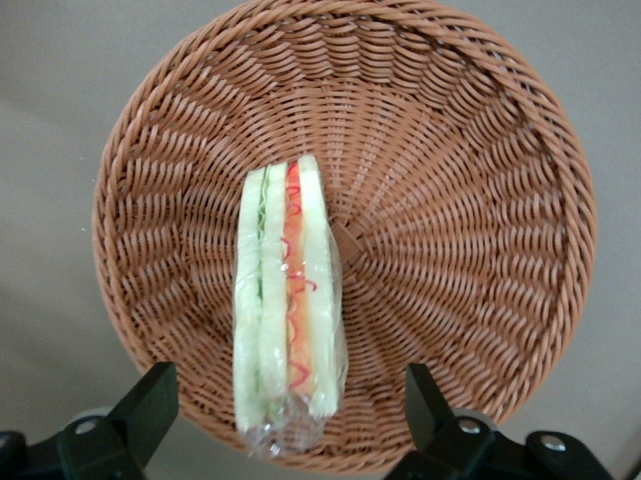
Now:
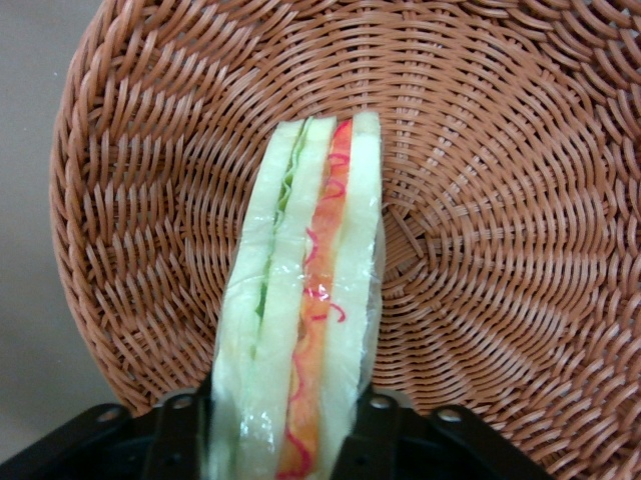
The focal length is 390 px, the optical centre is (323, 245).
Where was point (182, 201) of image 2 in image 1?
[185, 237]
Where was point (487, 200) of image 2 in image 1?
[400, 204]
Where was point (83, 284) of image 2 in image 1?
[122, 304]
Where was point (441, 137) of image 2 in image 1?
[360, 166]
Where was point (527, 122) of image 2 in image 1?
[416, 148]
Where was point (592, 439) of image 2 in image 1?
[503, 362]
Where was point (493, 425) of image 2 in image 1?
[441, 371]
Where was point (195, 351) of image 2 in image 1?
[208, 350]
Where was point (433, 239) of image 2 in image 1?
[368, 237]
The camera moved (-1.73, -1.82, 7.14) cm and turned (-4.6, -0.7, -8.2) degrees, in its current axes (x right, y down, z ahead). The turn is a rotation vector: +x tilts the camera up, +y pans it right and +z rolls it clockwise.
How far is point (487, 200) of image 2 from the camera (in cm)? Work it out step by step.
Match in image 1: (400, 204)
Lens distortion: small
Without the rotation = (400, 204) rotated by (4.6, 0.7, 8.2) degrees = (413, 184)
Disparity in x = 413 - 487 = -74 px
Pixels from centre = 413 - 323 = 90 px
Depth = (focal length * move right - pixels from centre * move ahead) / disparity = (390 * (-1.73) - 90 * 7.14) / (-74) = (-674.7 - 642.6) / (-74) = -1317.3 / (-74) = 17.8 cm
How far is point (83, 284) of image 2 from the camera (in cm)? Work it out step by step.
Match in image 1: (122, 304)
Lens distortion: small
Without the rotation = (122, 304) rotated by (4.6, 0.7, 8.2) degrees = (125, 244)
Disparity in x = 125 - 83 = 42 px
Pixels from centre = 125 - 323 = -198 px
Depth = (focal length * move right - pixels from centre * move ahead) / disparity = (390 * (-1.73) - (-198) * 7.14) / 42 = (-674.7 - (-1413.72)) / 42 = 739.02 / 42 = 17.6 cm
